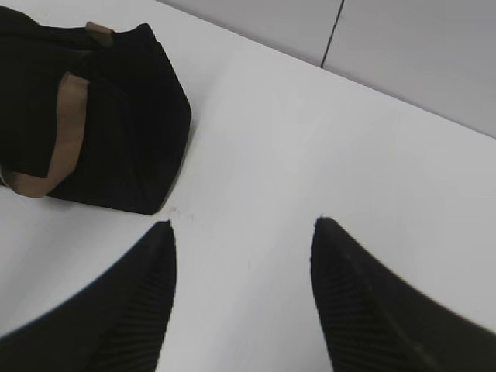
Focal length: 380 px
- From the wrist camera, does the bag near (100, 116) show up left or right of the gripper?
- Going by the photo, left.
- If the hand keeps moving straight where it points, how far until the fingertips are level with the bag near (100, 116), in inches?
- Approximately 10.1 in.
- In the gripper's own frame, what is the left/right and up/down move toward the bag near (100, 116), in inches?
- Move 5.3 in left and 1.1 in down.
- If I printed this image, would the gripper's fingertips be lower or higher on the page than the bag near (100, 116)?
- The gripper's fingertips are lower in the image.
